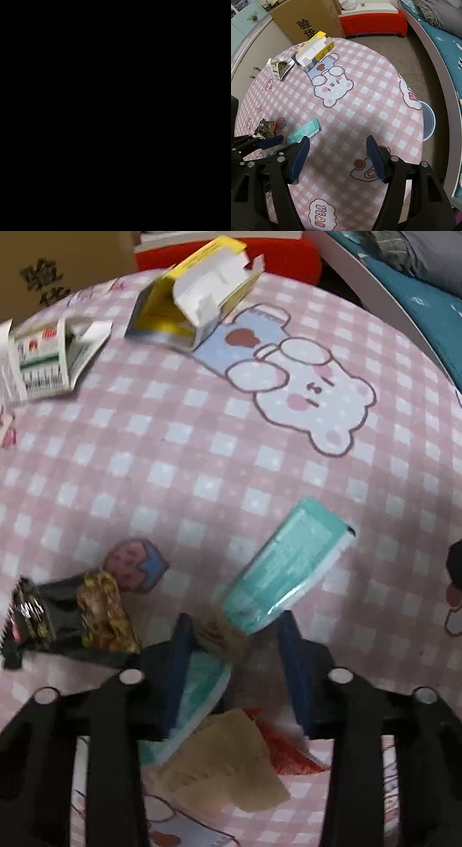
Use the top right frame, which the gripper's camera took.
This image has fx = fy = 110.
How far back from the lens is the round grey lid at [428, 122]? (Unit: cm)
Approximately 57.3 cm.

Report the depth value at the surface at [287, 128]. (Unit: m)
Approximately 0.202 m.

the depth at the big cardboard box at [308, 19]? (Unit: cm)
Approximately 57.0 cm.

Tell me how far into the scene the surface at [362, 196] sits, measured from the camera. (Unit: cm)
Approximately 13.9 cm.

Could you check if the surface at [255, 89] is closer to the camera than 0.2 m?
No.

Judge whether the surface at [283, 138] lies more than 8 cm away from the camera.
Yes.

